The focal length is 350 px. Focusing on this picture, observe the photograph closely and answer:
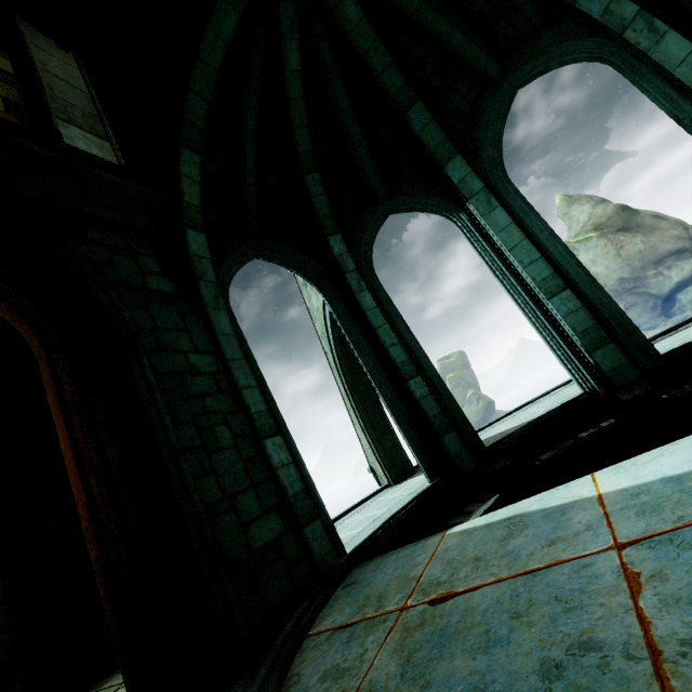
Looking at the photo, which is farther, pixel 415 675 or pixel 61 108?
pixel 61 108

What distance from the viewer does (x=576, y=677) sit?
1419 mm

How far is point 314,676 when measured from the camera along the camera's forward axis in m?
2.51

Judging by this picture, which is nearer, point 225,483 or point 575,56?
point 225,483

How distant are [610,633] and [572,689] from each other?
0.32 meters

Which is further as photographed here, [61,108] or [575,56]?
[575,56]

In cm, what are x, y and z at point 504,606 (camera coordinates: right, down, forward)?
(96, 158, 210)

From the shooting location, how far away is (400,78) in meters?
6.71

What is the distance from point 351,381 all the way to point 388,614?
6.61 m

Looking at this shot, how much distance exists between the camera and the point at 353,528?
670 centimetres

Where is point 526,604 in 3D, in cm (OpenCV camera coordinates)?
(104, 150, 201)

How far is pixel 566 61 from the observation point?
6086 millimetres

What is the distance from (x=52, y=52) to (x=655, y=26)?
8.72m

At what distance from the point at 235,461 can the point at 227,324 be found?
83.2 inches

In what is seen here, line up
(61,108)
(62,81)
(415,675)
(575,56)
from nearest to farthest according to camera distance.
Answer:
(415,675) → (61,108) → (62,81) → (575,56)

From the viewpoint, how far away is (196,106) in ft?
17.9

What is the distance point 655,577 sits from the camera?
66.4 inches

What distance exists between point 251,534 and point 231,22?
281 inches

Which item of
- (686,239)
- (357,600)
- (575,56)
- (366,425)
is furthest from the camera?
(686,239)

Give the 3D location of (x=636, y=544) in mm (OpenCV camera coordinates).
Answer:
(1670, 1141, 1990)

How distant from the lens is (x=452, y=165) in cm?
721

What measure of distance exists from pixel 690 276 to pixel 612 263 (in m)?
7.14

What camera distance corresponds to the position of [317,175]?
23.7ft
